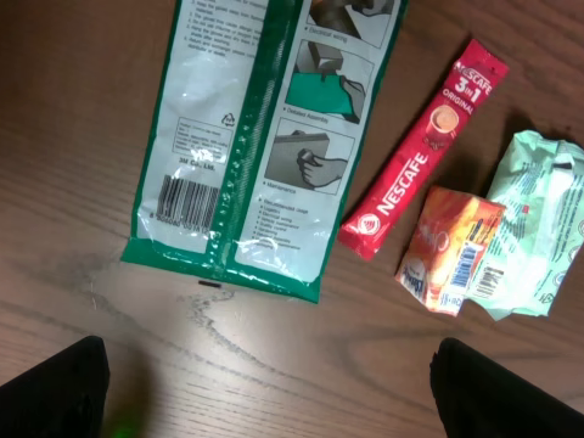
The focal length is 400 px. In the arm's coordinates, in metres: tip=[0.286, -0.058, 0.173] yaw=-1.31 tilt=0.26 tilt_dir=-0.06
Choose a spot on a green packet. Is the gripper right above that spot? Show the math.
Green packet: pixel (551, 186)
Going straight down, the gripper lands at: (245, 217)
Offset right in the image ≈ 0.202 m
Offset up in the image ≈ 0.022 m
Image right, in the arm's axes = (cos(yaw), sin(yaw)) = (cos(-1.31), sin(-1.31)) = (0.258, -0.966)
Image up, in the arm's axes = (-sin(yaw), cos(yaw)) = (0.966, 0.258)
Move = offset right × image right + offset up × image up = 0.202 × (0.258, -0.966) + 0.022 × (0.966, 0.258) = (0.073, -0.189) m
Target = tip + move = (0.286, -0.058) + (0.073, -0.189) = (0.359, -0.247) m
Distance to move = √(0.073² + (-0.189)²) = 0.203 m
Lined up (within 0.02 m)? 0.203 ≥ 0.02, so no
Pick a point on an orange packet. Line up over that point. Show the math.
Orange packet: pixel (460, 219)
Going straight down, the gripper lands at: (245, 217)
Offset right in the image ≈ 0.125 m
Offset up in the image ≈ 0.005 m
Image right, in the arm's axes = (cos(yaw), sin(yaw)) = (cos(-1.31), sin(-1.31)) = (0.258, -0.966)
Image up, in the arm's axes = (-sin(yaw), cos(yaw)) = (0.966, 0.258)
Move = offset right × image right + offset up × image up = 0.125 × (0.258, -0.966) + 0.005 × (0.966, 0.258) = (0.037, -0.119) m
Target = tip + move = (0.286, -0.058) + (0.037, -0.119) = (0.323, -0.177) m
Distance to move = √(0.037² + (-0.119)²) = 0.125 m
Lined up before the move (within 0.02 m)? 0.125 ≥ 0.02, so no
